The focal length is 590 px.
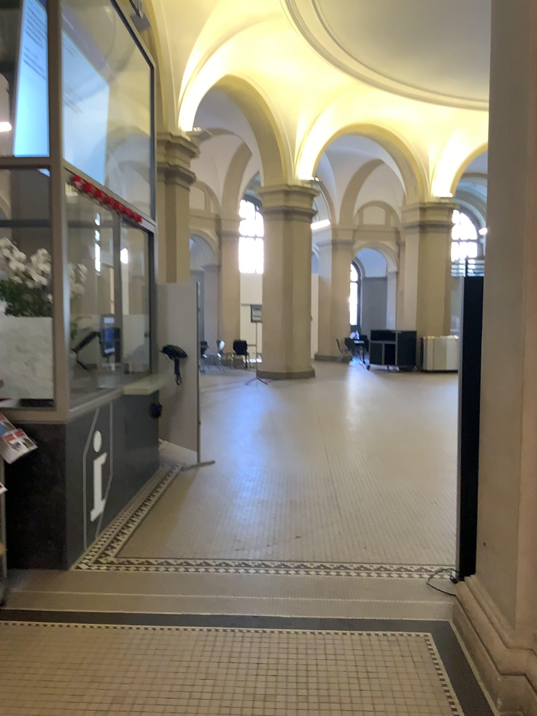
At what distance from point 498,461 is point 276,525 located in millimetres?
2085

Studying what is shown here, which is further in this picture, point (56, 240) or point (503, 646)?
point (56, 240)

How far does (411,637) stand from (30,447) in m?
2.34

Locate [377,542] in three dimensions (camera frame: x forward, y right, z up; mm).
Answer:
(4047, 750, -1309)

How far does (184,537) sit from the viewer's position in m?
4.12

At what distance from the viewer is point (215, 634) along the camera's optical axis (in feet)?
9.46

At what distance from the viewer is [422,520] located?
443cm

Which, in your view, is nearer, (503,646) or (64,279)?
(503,646)

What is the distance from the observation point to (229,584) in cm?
343

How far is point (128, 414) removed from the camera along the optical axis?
487cm

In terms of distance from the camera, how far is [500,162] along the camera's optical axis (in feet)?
8.57

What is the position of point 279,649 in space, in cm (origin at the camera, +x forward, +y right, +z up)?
(277, 6, -139)

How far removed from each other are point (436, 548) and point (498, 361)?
178 cm

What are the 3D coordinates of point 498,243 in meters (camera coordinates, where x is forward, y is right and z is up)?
(2.69, 1.04, 0.48)

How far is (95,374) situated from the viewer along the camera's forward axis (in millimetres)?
4598

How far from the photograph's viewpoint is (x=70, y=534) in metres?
3.67

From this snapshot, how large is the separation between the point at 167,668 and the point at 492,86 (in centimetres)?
291

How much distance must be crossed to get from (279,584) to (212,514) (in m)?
1.21

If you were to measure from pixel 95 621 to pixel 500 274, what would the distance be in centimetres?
260

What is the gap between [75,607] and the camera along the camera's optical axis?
10.4 feet
